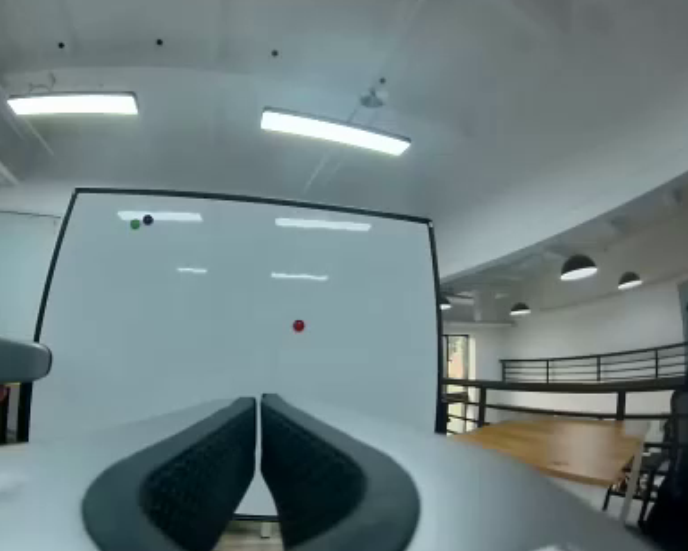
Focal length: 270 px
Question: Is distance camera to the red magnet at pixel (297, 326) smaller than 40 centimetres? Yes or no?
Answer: no

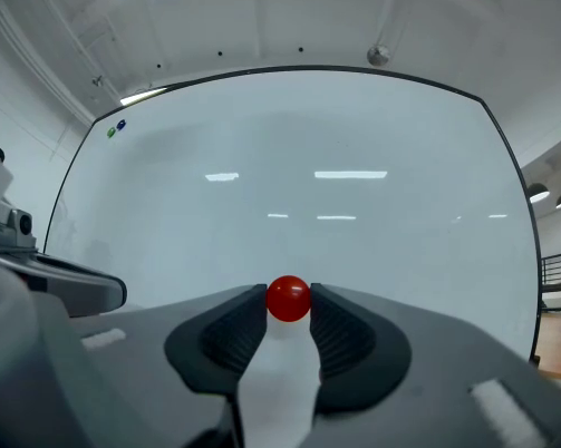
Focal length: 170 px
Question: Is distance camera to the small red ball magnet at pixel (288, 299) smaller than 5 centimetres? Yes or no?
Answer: no

